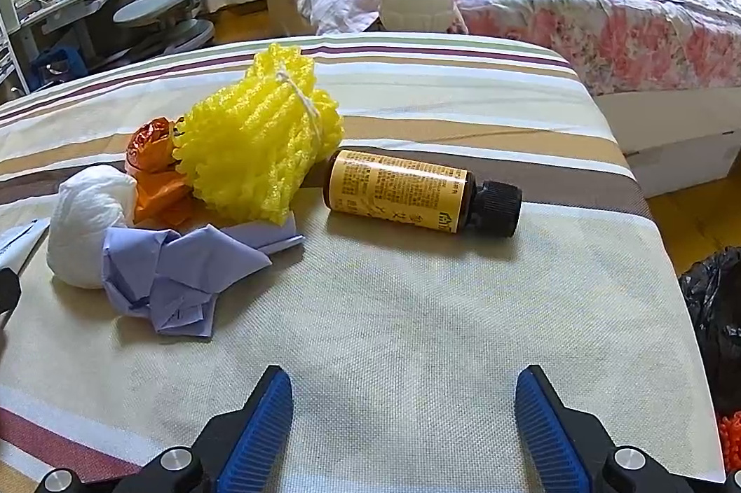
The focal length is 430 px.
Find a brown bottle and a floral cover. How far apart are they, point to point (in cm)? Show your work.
Brown bottle: pixel (440, 198), depth ≈ 15.0 cm
Floral cover: pixel (639, 15), depth ≈ 58.9 cm
Gap in the image plane ≈ 58.5 cm
Depth gap = 58.9 - 15.0 = 43.9 cm
Straight-line distance = √(gap in the image plane² + depth gap²) = √(58.5² + 43.9²) = 73.1 cm
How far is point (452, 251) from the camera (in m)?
0.159
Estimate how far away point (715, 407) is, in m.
0.269
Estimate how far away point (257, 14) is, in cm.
228.8
